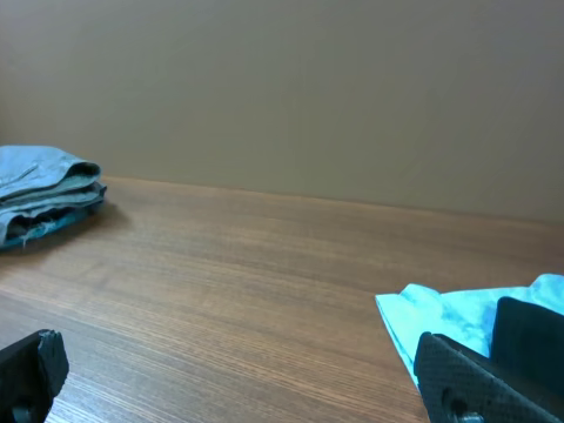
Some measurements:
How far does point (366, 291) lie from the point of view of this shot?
Somewhere near 424 mm.
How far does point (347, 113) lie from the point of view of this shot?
Somewhere near 585 mm.
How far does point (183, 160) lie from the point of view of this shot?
Somewhere near 716 mm.
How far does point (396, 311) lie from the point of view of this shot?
Somewhere near 389 mm.
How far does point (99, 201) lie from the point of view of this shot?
Somewhere near 636 mm.
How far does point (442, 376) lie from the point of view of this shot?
Somewhere near 88 mm.
